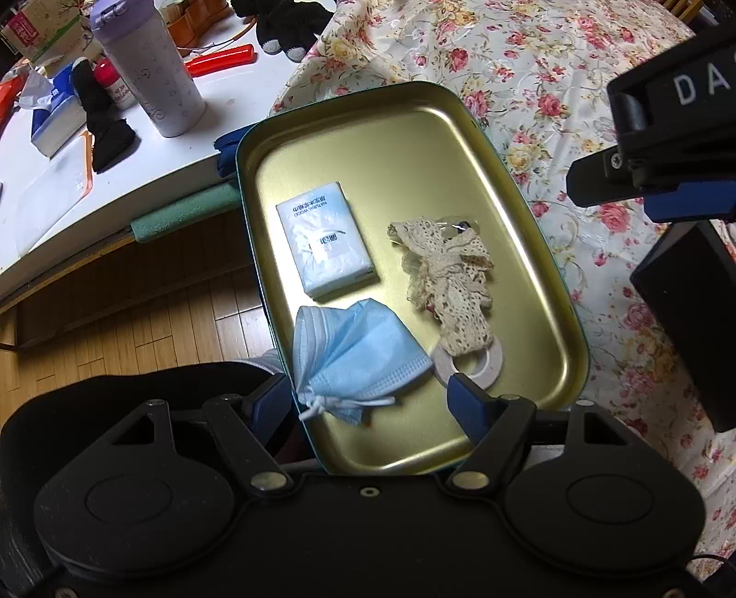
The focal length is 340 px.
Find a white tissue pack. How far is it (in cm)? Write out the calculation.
Position in the image: (324, 243)
Opposite edges: (306, 192), (343, 289)
Size in the image = sqrt((343 - 306)**2 + (289 - 192)**2) = 104 px
Real size ~ 7.5 cm
Distance = focal length * real size / size in the image = 340 * 7.5 / 104 = 24.5 cm
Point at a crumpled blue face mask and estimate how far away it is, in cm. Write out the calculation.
Position in the image: (354, 359)
Opposite edges: (293, 370), (427, 354)
Size in the image = sqrt((427 - 293)**2 + (370 - 354)**2) = 135 px
Real size ~ 8.1 cm
Distance = focal length * real size / size in the image = 340 * 8.1 / 135 = 20.4 cm
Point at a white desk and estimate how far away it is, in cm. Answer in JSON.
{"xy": [137, 152], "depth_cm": 29.3}
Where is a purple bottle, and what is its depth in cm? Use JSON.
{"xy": [147, 69], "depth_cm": 20.3}
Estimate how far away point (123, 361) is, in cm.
51.8
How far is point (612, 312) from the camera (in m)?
0.197
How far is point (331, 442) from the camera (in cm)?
22.1
